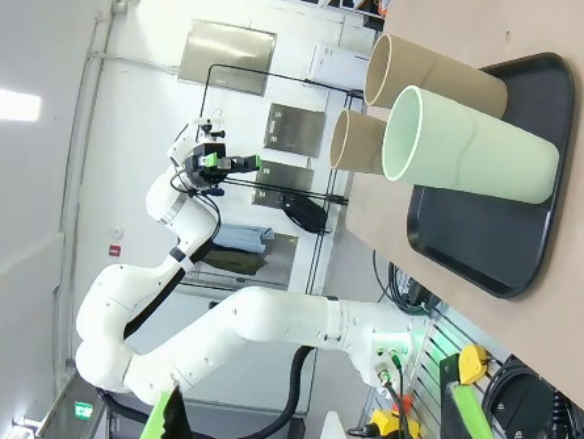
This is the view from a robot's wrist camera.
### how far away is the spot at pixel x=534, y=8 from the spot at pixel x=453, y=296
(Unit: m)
0.378 m

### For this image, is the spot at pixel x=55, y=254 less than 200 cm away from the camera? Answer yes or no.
no

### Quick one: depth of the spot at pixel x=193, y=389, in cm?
438.0 cm

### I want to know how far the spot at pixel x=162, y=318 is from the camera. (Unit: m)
4.296 m

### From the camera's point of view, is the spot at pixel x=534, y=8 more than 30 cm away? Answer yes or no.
yes

